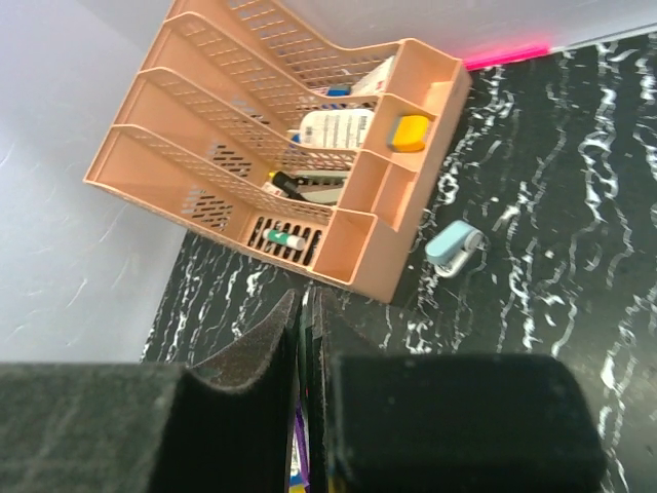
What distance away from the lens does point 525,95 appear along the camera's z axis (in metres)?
0.486

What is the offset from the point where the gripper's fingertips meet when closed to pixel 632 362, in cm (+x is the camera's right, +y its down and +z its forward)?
(26.7, 7.8, 19.1)

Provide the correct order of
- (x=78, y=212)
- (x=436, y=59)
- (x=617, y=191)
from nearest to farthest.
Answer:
(x=617, y=191) < (x=436, y=59) < (x=78, y=212)

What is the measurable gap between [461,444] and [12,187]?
0.819m

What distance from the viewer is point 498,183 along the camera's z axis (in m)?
0.470

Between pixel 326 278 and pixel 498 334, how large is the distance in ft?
0.626

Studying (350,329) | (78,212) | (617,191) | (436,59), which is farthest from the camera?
(78,212)

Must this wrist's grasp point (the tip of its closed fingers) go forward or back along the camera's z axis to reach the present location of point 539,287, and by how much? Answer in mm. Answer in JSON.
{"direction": "forward", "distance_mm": 255}

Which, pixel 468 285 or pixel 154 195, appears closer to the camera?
pixel 468 285

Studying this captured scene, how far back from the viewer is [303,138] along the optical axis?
64.3 centimetres

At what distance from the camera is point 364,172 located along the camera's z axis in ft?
1.643

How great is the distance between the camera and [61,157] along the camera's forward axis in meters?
0.693

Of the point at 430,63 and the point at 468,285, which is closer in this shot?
the point at 468,285

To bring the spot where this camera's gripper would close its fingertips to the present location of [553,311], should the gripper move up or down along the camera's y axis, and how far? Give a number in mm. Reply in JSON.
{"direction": "down", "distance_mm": 43}

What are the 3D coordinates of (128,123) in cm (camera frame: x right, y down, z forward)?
(-26.5, -16.7, 53.0)

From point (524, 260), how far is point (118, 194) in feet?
1.589

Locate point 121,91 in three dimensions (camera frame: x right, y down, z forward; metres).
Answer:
(-0.392, -0.299, 0.756)

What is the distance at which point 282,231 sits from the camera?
0.659m

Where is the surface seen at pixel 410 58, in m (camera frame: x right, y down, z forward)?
(0.105, -0.249, 0.520)

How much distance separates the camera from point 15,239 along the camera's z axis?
658mm

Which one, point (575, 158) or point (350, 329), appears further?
point (575, 158)

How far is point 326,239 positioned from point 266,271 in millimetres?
205

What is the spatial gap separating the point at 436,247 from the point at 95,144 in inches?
25.47

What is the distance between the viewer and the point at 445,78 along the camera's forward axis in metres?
0.529

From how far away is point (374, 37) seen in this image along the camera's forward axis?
0.574 meters

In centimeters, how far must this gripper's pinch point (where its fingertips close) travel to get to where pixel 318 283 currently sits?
43.2

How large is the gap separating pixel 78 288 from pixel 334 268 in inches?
20.54
